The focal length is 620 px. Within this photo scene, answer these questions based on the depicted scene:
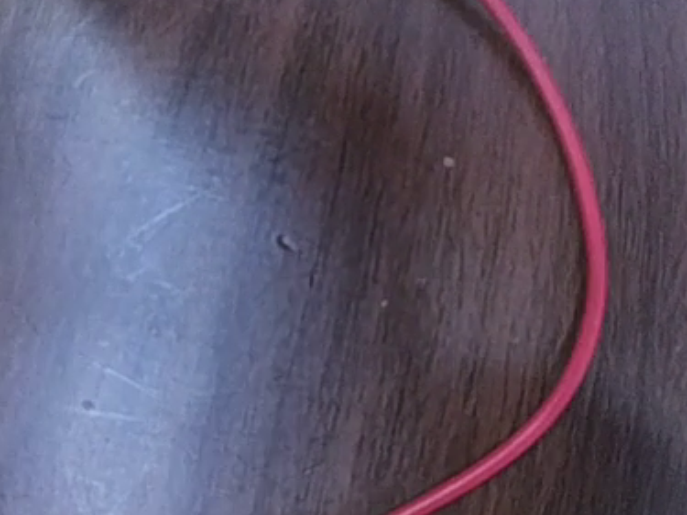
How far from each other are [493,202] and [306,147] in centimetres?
3.3

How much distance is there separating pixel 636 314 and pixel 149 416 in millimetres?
85

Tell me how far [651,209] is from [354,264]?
0.054 m

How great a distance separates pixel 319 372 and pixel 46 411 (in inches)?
1.93

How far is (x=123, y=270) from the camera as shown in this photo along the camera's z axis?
10.2cm

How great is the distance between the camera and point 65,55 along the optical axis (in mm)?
109

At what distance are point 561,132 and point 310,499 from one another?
7.5 cm

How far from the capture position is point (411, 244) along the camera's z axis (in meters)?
0.102

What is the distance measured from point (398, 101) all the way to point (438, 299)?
0.035m

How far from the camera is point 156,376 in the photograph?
0.099 m

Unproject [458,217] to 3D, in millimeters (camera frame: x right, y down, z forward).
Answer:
(19, -7, 102)

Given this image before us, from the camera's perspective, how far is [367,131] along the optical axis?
0.344 feet

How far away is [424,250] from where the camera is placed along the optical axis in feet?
0.333

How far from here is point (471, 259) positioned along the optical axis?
10.1 centimetres

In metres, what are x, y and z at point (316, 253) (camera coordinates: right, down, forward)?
(-0.004, -0.001, 0.102)

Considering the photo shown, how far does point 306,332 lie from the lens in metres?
0.100

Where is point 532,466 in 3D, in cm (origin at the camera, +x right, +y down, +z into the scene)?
(3.1, 3.4, 9.6)

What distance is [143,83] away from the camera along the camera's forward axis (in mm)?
107
